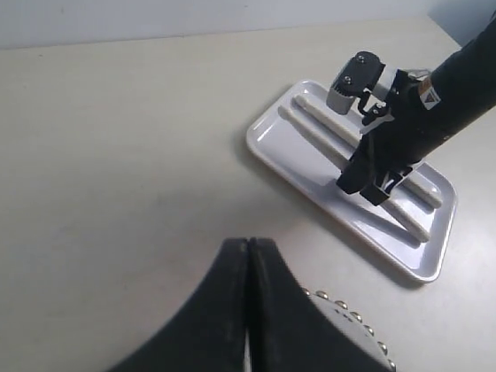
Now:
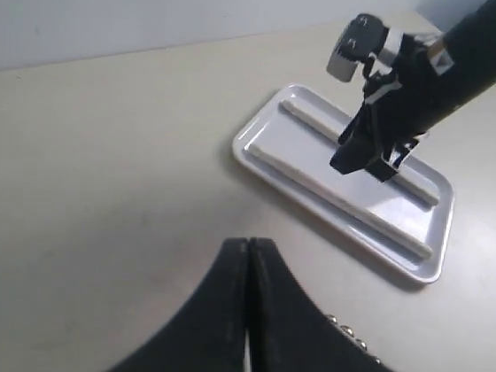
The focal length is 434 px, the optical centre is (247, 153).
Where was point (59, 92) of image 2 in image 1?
[81, 72]
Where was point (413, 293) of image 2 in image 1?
[412, 291]
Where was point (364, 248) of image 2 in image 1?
[368, 244]
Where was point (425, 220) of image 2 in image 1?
[427, 222]
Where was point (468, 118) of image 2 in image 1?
[473, 126]
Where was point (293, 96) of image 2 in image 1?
[306, 91]
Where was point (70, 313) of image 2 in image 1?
[87, 285]
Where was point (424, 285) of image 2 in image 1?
[423, 284]
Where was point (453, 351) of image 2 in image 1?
[448, 348]
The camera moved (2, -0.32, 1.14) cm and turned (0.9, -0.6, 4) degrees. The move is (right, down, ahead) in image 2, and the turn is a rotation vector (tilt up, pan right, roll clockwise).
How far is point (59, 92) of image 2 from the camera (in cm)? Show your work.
In image 1: (81, 72)
Lens distortion: small
Corrected for the turn = (81, 72) rotated by (-0.9, 0.6, -4) degrees = (82, 91)
Parallax in x = 82 - 59 = 23 px
Pixels from centre = 82 - 247 = -165 px
Depth = (focal length * move right - pixels from centre * move ahead) / parallax = (434 * 2 - (-165) * 1.14) / 23 = (868 - (-188.1)) / 23 = 1056.1 / 23 = 45.9 cm
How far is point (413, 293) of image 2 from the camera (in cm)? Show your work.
In image 1: (412, 291)
Lens distortion: small
Corrected for the turn = (412, 291) rotated by (-0.9, 0.6, -4) degrees = (428, 287)
Parallax in x = 428 - 413 = 15 px
Pixels from centre = 428 - 247 = 181 px
Depth = (focal length * move right - pixels from centre * move ahead) / parallax = (434 * 2 - 181 * 1.14) / 15 = (868 - 206.34) / 15 = 661.66 / 15 = 44.1 cm
